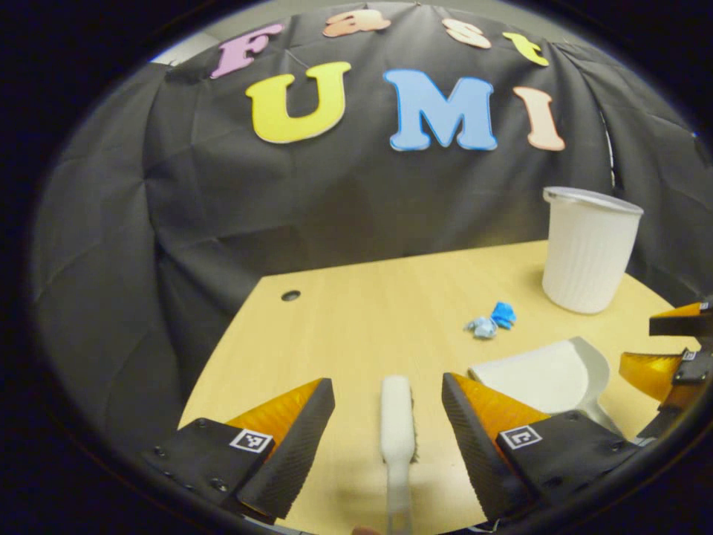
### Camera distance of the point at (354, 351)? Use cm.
39.5

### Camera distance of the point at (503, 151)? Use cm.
61.9

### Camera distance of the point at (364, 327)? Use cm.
45.4

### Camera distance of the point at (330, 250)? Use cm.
75.6

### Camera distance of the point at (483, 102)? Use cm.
51.8

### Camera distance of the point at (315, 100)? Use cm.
55.8

